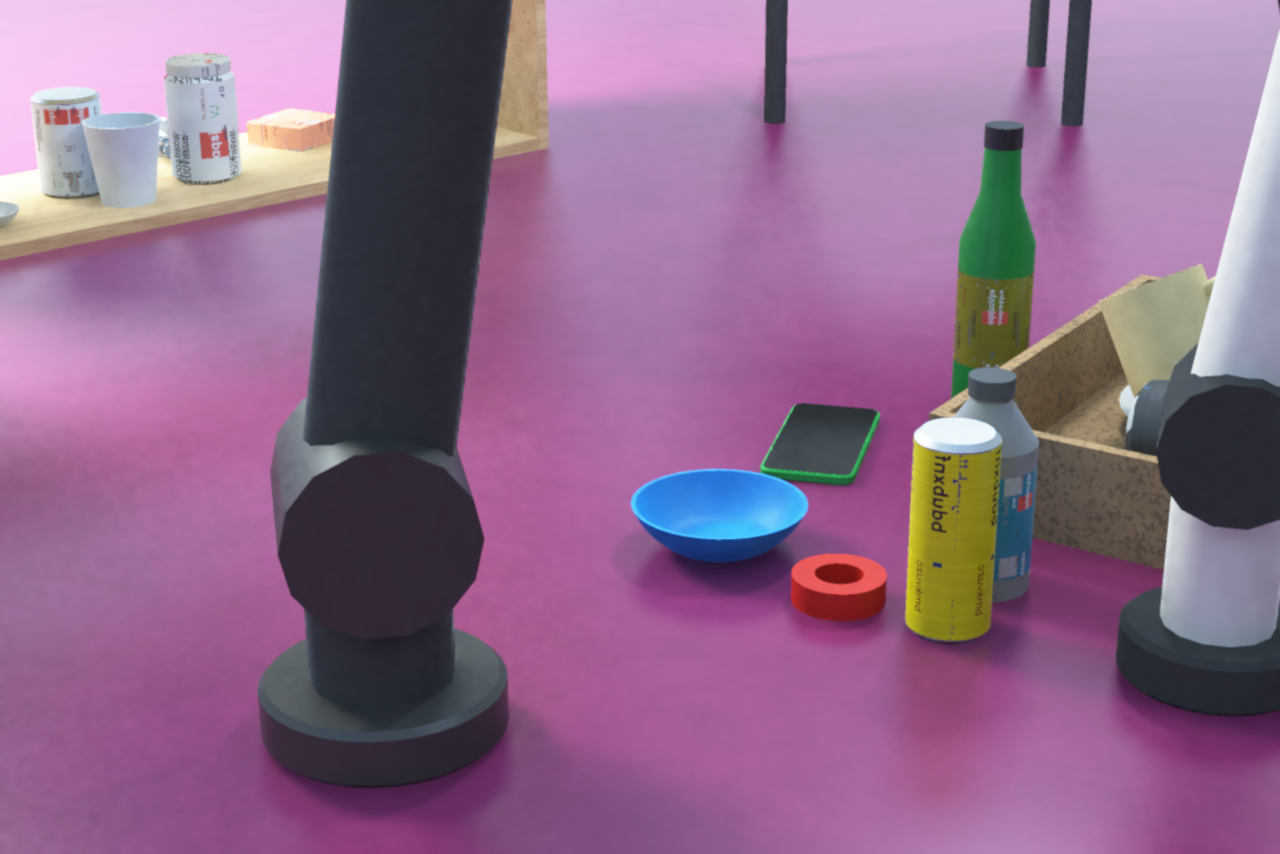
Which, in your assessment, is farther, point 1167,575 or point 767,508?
point 767,508

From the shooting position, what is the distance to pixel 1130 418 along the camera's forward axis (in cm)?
140.4

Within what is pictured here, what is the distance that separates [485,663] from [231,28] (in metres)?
2.323

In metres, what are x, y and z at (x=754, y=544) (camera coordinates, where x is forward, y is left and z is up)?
(1.351, -0.076, -0.078)

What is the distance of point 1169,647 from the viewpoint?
1.188 meters

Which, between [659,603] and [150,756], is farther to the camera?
[659,603]

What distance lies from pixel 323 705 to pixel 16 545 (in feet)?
1.285

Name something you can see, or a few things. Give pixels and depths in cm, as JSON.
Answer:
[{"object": "can", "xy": [952, 530], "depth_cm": 123.6}]

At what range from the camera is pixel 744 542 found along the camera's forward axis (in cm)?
134.6

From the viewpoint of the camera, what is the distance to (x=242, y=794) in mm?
1108

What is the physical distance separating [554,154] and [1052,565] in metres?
1.239

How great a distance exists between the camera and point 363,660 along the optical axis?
1.115m

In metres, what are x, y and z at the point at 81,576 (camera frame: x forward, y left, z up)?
(1.367, 0.374, -0.100)

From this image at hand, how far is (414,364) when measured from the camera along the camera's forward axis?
105.9 centimetres

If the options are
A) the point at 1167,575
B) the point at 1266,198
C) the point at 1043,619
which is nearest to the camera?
the point at 1266,198

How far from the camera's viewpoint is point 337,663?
3.675 ft

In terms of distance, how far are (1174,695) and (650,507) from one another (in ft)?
1.299

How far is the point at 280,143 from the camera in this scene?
244.1 centimetres
